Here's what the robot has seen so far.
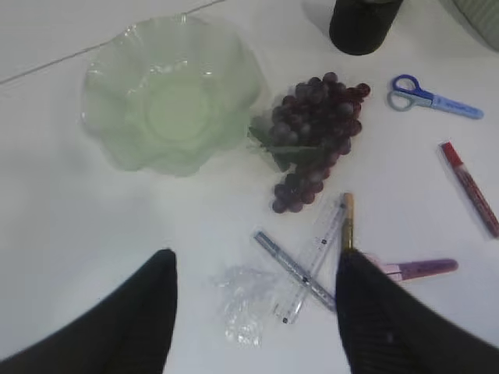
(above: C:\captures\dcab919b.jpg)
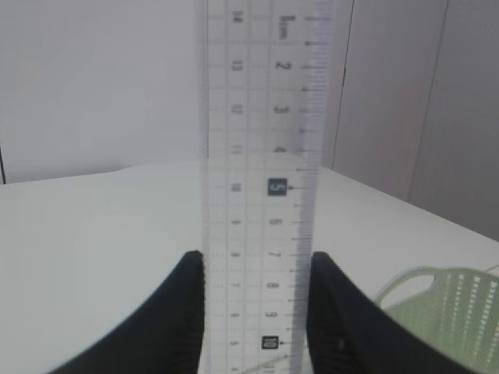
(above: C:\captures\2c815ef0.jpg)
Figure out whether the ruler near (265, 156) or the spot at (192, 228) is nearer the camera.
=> ruler near (265, 156)
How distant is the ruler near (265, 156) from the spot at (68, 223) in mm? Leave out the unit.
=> 559
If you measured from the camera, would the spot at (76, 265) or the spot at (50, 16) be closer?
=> spot at (76, 265)
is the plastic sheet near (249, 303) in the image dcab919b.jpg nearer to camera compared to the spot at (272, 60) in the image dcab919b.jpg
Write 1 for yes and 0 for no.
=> 1
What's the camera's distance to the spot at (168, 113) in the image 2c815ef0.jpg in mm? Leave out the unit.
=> 857
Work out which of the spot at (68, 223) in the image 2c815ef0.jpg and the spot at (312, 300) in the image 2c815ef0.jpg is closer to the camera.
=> spot at (312, 300) in the image 2c815ef0.jpg
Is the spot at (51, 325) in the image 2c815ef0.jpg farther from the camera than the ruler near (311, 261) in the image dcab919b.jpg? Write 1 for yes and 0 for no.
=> 0
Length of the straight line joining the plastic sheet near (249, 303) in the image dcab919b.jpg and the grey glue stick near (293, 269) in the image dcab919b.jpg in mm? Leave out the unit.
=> 67
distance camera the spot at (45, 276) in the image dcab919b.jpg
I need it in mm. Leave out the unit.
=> 477
